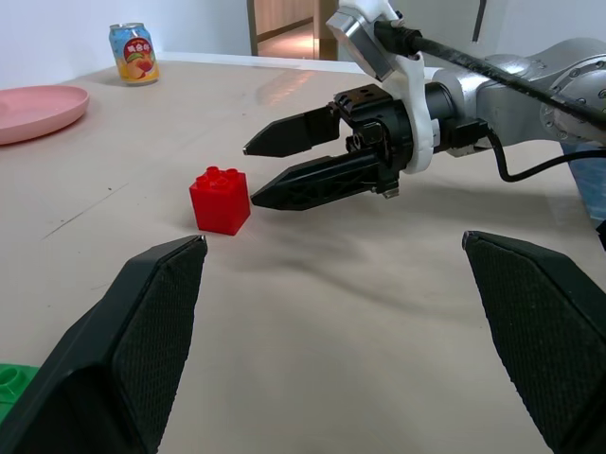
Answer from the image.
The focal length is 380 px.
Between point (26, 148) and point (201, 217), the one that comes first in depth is point (201, 217).
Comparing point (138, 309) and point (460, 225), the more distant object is point (460, 225).
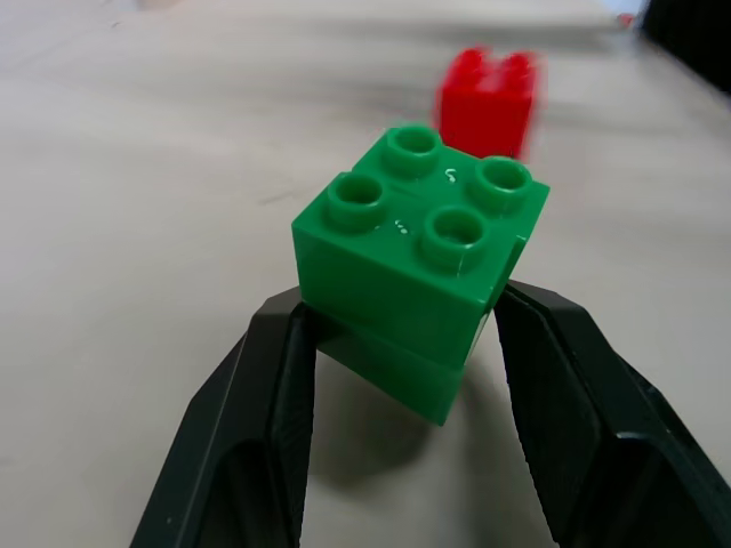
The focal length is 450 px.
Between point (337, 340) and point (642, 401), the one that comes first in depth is point (642, 401).
